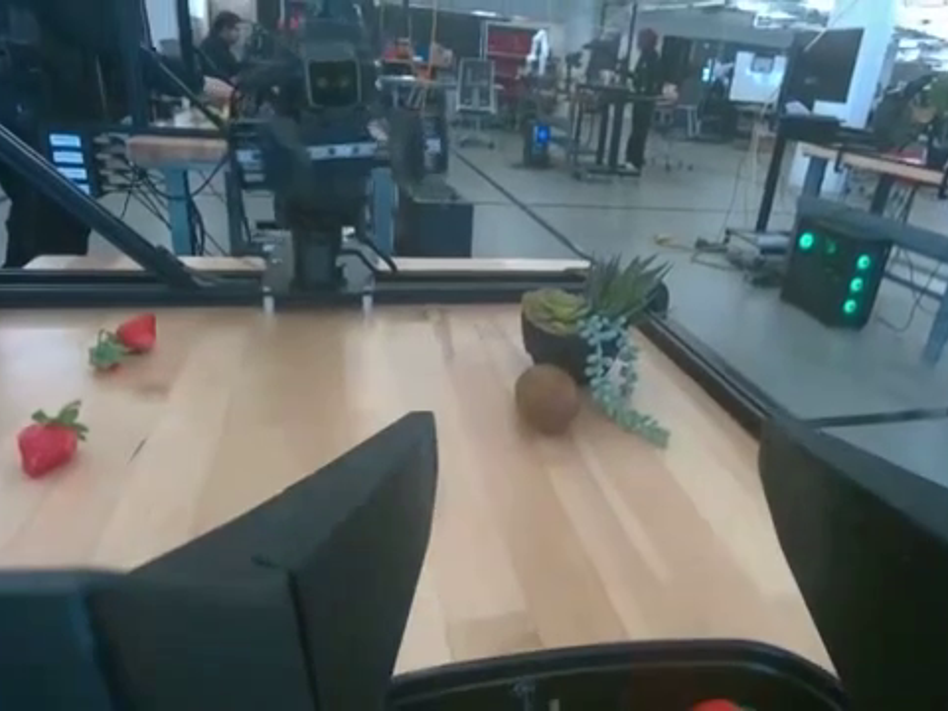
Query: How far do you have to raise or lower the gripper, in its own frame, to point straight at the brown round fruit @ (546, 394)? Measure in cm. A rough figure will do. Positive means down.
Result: 16
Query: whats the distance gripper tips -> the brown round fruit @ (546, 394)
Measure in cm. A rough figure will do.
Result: 41
